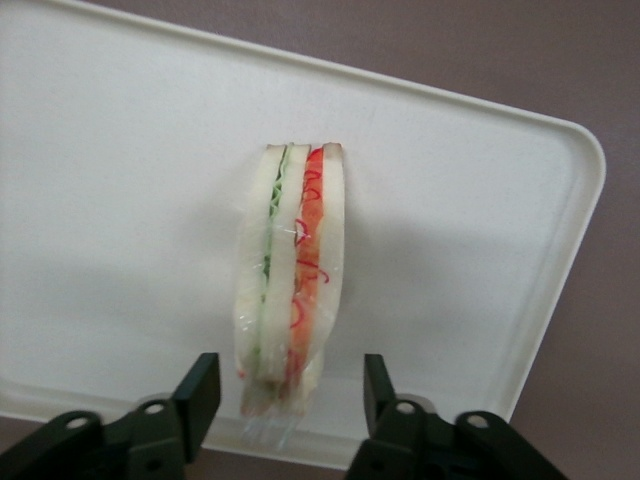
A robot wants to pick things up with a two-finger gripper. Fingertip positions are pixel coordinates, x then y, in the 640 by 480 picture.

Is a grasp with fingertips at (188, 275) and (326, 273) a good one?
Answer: No

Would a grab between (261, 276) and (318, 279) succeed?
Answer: No

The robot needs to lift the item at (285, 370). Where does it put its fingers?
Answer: [[215, 275], [362, 283]]

